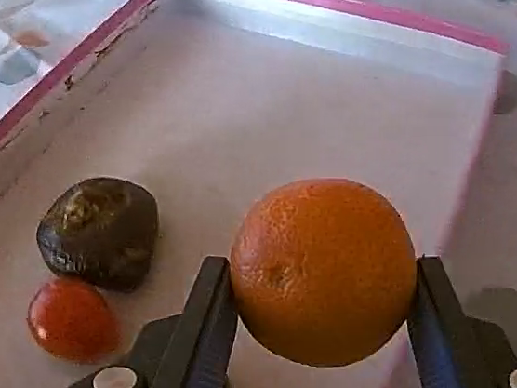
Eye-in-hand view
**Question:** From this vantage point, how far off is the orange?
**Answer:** 99mm

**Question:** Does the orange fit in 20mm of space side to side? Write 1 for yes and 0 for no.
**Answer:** 0

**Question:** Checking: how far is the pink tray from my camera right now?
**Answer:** 276mm

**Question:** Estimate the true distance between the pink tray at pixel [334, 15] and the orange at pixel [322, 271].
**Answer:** 194mm

